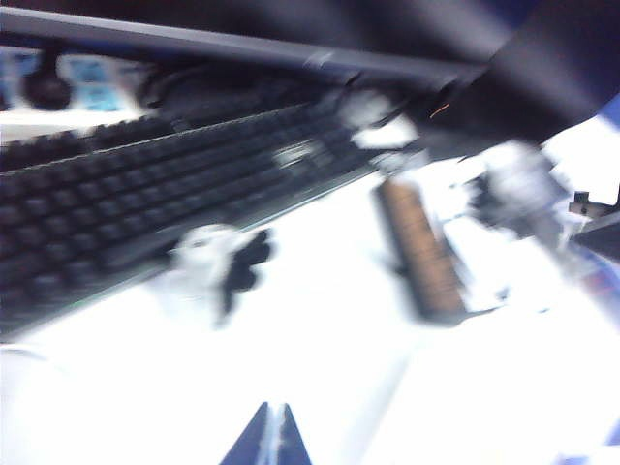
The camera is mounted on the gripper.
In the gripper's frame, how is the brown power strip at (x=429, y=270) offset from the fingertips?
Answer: 131 mm right, 196 mm down, 348 mm forward
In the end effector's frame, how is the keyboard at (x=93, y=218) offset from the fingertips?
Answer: 162 mm left, 72 mm down, 230 mm forward
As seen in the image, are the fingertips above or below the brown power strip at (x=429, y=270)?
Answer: Below
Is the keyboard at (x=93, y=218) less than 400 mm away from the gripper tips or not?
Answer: Yep
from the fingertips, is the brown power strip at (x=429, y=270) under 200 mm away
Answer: Nope
